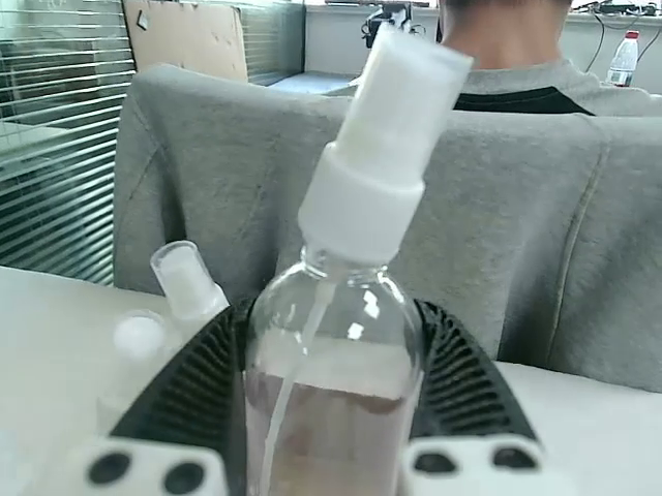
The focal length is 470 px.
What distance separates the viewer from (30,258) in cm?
82.6

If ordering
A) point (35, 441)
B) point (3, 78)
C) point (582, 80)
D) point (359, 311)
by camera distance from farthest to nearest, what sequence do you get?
point (3, 78) > point (582, 80) > point (35, 441) > point (359, 311)

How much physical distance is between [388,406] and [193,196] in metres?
0.326

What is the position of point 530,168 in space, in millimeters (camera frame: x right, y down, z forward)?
(116, -49, 286)

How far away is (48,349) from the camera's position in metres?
0.358

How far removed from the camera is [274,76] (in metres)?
1.573

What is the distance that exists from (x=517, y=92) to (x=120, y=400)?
1.215 feet

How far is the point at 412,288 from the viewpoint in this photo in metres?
0.339

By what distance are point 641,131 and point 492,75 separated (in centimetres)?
13.1

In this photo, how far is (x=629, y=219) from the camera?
0.298m

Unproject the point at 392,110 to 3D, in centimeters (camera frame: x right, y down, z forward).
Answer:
(0.9, -2.5, 8.5)

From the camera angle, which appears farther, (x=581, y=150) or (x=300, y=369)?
(x=581, y=150)

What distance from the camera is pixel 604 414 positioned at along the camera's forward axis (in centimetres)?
31.7

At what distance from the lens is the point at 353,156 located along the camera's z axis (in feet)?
0.297

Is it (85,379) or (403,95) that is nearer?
(403,95)

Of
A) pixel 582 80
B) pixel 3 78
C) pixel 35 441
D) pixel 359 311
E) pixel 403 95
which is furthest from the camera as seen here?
pixel 3 78

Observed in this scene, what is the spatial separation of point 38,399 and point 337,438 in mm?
290

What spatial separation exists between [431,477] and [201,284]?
0.133 meters

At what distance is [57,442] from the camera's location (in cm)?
28.1

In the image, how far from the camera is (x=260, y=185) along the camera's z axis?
0.357m

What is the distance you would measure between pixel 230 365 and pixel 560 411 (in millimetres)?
288

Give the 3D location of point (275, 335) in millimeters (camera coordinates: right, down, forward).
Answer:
(-15, 20, 109)

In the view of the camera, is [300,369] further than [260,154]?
No
